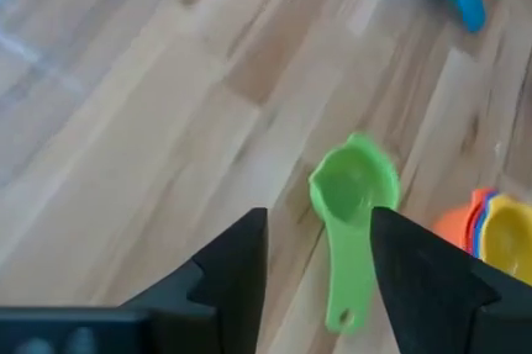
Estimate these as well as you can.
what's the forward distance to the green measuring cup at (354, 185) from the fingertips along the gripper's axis about 202 millimeters
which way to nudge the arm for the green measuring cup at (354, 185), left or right right
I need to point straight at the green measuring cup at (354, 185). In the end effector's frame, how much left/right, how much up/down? right by 44 millimeters, down by 77 millimeters
